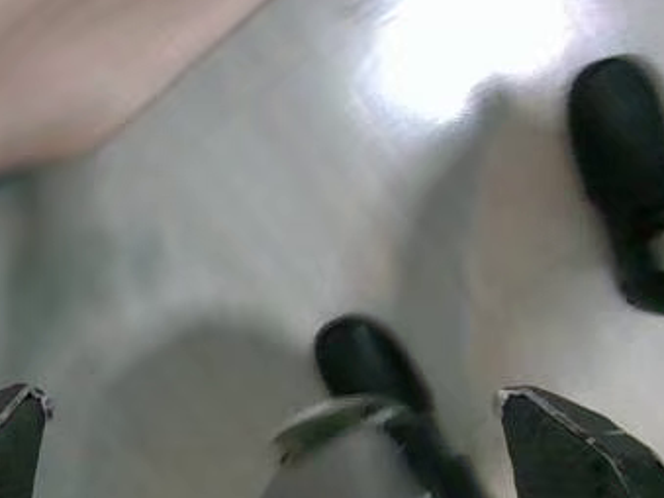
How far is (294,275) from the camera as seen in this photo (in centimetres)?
64.8

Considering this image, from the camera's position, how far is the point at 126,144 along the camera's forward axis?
61.5 centimetres

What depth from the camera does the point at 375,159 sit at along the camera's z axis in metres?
0.63

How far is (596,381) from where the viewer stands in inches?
26.13

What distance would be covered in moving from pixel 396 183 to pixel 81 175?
24.7 centimetres

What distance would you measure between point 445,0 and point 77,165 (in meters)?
0.30

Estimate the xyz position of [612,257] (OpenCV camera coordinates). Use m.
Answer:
(0.211, 0.008, 0.645)

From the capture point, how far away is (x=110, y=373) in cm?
65.1

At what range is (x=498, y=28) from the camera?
2.027 ft

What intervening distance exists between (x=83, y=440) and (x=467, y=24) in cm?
45.4

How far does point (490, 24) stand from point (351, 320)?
243mm

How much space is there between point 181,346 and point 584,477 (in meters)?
0.58

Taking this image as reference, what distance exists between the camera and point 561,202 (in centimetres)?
64.1

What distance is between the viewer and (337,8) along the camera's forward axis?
0.62m

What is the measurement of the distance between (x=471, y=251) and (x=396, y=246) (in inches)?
2.29

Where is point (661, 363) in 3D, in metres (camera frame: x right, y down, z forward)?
(0.256, 0.092, 0.662)

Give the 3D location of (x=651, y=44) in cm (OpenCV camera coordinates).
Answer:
(22.9, -14.7, 63.0)

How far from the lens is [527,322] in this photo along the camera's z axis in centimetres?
66.0
